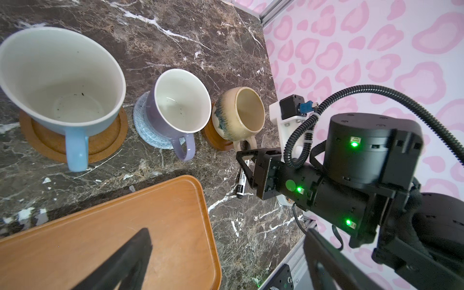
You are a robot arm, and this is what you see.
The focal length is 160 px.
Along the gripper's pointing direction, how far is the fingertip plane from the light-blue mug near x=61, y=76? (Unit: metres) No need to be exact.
0.14 metres from the fingertips.
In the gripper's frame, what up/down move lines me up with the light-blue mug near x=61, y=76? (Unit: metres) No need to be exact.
It's 0.07 metres up.
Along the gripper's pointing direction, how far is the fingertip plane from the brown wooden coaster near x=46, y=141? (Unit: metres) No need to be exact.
0.12 metres from the fingertips.
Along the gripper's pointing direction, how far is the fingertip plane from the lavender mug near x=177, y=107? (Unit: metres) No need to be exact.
0.24 metres from the fingertips.
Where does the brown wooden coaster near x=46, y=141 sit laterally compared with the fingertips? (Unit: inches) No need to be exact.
Something like 9 inches left.
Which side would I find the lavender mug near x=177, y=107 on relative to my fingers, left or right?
Left, judging by the image.
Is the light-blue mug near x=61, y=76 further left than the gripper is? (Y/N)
Y
